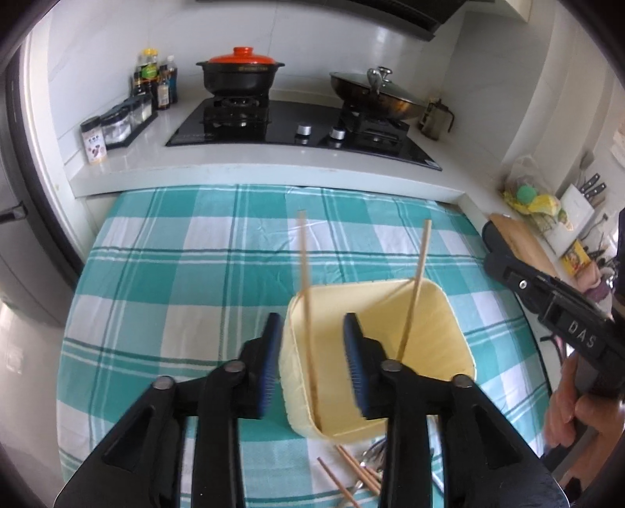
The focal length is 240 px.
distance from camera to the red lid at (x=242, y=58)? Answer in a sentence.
I'd say 44.0 cm.

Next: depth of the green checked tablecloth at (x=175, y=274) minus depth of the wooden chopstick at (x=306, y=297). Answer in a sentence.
The green checked tablecloth at (x=175, y=274) sits 12.1 cm further back.

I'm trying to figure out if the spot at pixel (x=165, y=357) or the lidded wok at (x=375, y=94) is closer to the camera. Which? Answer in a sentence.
That's the spot at pixel (x=165, y=357).

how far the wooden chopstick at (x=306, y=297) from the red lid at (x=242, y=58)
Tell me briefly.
~61.9 cm

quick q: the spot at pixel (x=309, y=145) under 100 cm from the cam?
yes

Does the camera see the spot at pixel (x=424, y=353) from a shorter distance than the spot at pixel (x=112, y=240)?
yes

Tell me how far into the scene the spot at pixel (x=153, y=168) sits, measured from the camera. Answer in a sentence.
It's about 38.2 cm away.

